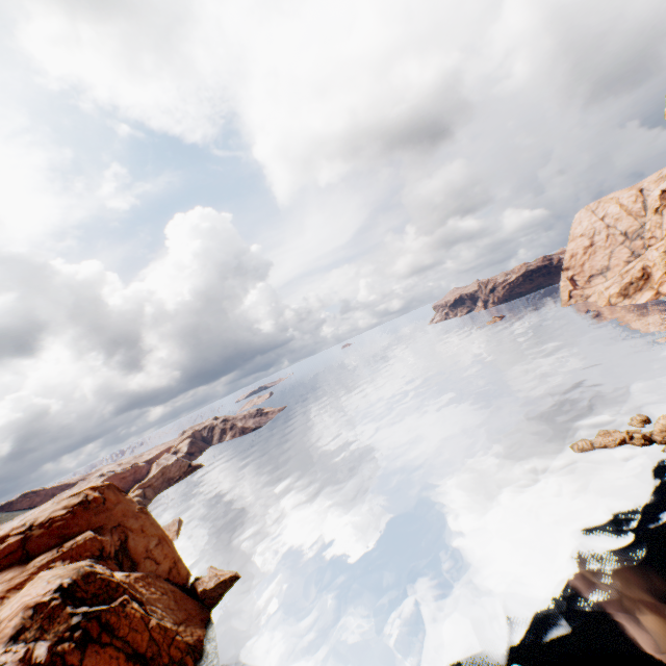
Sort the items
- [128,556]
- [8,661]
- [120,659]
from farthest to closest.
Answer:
1. [128,556]
2. [120,659]
3. [8,661]

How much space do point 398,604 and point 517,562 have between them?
11377 mm

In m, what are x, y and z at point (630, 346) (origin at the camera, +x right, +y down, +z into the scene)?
(54.26, 2.38, 60.81)

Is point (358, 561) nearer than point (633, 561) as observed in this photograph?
No

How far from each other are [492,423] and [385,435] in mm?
23037

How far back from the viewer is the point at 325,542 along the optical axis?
146 ft

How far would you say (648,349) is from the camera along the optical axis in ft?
185

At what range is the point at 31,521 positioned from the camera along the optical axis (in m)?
41.3

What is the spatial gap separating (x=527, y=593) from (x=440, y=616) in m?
7.18

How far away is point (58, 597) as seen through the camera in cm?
2675

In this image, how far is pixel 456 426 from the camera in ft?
199

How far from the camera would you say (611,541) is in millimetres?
27438

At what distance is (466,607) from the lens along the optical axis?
2747 centimetres

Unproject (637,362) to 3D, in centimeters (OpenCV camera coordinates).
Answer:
(4916, 479, 5378)

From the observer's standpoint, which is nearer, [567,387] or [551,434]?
[551,434]

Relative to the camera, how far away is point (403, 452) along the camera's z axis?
60094 mm

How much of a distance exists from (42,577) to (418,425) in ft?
193

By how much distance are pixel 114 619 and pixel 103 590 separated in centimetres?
358

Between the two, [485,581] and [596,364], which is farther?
[596,364]

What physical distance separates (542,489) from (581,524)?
6.27 metres

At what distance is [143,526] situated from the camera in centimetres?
4916

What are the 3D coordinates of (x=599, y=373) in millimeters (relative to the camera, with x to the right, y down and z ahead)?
(44913, 6741, 56031)

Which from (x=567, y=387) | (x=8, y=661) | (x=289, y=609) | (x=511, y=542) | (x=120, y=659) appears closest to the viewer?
(x=8, y=661)
